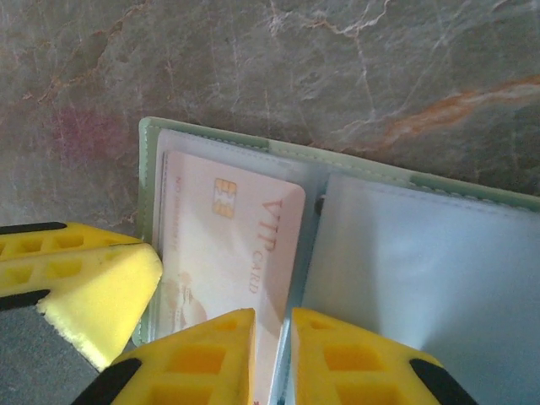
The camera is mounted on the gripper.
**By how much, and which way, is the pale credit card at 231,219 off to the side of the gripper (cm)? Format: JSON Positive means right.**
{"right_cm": -1.3}

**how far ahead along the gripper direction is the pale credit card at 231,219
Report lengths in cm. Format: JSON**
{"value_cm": 1.6}

